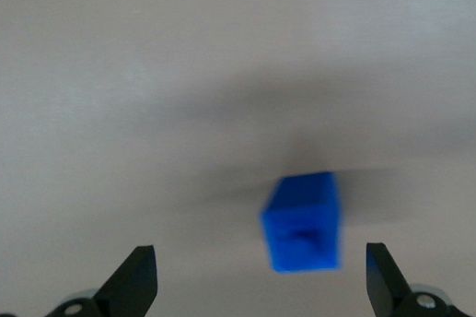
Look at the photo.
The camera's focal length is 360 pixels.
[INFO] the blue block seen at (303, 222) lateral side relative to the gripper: right
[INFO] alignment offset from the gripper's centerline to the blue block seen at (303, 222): right 0.020 metres / down 0.026 metres
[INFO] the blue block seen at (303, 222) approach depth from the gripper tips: 0.081 metres
